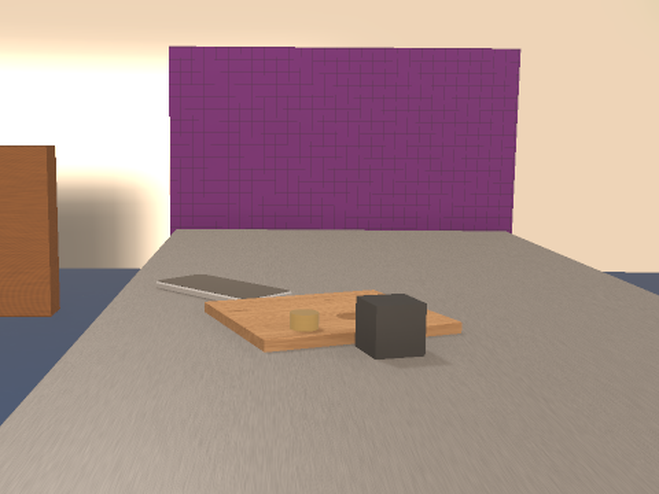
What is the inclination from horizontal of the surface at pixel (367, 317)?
90°

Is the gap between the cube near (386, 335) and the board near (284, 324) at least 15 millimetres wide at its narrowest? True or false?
False

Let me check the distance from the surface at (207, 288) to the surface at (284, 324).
190 millimetres

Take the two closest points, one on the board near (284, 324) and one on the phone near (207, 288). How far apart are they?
5 millimetres

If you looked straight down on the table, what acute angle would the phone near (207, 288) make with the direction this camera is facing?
50°

